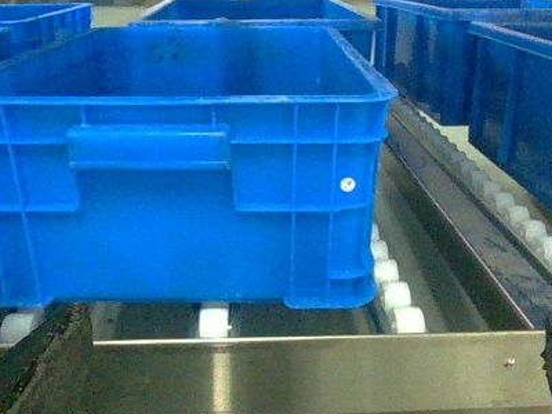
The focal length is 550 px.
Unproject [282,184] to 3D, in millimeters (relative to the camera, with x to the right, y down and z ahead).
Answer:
(4, -16, 376)

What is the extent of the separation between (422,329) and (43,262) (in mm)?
285

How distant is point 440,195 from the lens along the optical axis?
0.59 meters

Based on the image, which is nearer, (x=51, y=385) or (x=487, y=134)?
(x=51, y=385)

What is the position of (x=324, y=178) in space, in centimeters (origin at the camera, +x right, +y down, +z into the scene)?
(3.3, -1.9, 37.6)

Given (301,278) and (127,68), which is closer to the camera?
(301,278)

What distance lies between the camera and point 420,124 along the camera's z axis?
88.2 centimetres

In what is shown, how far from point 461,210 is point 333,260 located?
213 millimetres

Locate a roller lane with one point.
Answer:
[458, 189]

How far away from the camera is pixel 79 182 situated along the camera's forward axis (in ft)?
1.22

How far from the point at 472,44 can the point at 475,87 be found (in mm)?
67

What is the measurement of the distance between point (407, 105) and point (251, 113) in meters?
0.68

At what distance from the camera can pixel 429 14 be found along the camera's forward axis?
85.3 cm

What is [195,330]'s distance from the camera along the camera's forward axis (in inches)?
16.48

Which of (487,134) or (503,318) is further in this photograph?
(487,134)

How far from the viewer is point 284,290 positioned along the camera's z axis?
41.7cm

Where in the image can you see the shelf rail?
(323, 376)

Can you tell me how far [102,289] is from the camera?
16.32 inches

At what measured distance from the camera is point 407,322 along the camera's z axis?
1.376 ft
